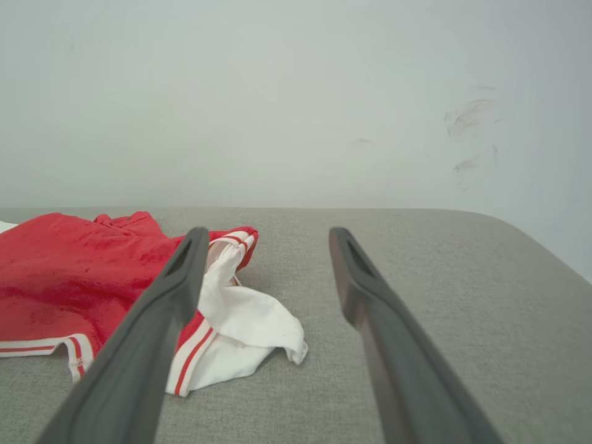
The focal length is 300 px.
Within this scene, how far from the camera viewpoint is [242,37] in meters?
0.506

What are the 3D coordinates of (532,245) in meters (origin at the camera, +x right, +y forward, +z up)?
(0.301, 0.405, -0.030)

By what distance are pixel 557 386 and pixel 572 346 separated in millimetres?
54

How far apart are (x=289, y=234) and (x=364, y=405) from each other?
0.220m

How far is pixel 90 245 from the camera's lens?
0.979 ft

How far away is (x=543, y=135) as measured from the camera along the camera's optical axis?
1.956 ft

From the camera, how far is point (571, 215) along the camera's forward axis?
0.677m

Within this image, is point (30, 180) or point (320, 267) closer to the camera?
point (320, 267)

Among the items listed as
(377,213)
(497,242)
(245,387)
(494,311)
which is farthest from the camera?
(377,213)

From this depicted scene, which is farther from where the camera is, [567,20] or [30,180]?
[30,180]

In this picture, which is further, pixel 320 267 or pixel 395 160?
pixel 395 160

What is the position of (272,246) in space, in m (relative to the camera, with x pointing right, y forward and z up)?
(-0.028, 0.362, -0.029)

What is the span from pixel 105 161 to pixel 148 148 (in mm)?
106

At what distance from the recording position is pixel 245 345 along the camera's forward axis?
0.229 meters

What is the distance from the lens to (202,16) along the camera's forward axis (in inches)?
19.21

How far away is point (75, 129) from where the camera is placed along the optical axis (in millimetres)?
564

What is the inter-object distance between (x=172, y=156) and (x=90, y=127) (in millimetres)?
175

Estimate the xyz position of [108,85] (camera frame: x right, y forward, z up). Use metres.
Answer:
(-0.356, 0.530, 0.261)

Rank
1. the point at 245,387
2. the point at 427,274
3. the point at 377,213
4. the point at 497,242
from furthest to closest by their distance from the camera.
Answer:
the point at 377,213 > the point at 497,242 > the point at 427,274 > the point at 245,387

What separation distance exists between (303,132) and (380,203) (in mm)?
222

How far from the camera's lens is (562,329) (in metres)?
0.274

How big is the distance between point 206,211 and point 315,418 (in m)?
0.344

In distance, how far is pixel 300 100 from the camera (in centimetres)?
55.5
